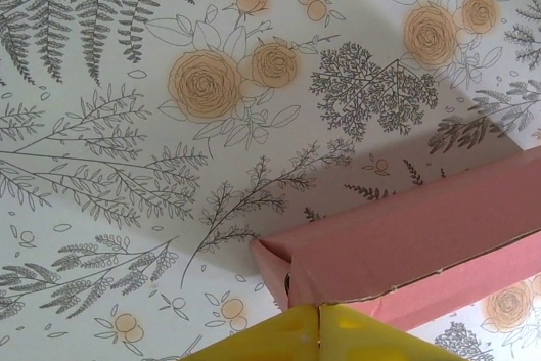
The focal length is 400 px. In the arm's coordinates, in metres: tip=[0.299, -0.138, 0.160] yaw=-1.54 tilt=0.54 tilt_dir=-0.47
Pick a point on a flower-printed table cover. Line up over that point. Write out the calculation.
Flower-printed table cover: at (197, 93)
Spot straight below the gripper: (252, 242)
Gap right in the image ≈ -0.029 m
Gap up in the image ≈ 0.085 m
Image right, in the arm's axes = (cos(yaw), sin(yaw)) = (cos(-1.54), sin(-1.54)) = (0.031, -1.000)
Image up, in the arm's axes = (-sin(yaw), cos(yaw)) = (1.000, 0.031)
Move = gap right × image right + gap up × image up = -0.029 × (0.031, -1.000) + 0.085 × (1.000, 0.031) = (0.084, 0.032) m
Target = tip + move = (0.299, -0.138) + (0.084, 0.032) = (0.383, -0.106) m
Length of the move = √(0.084² + 0.032²) = 0.090 m
Lined up already (within 0.02 m)? 0.090 ≥ 0.02, so no
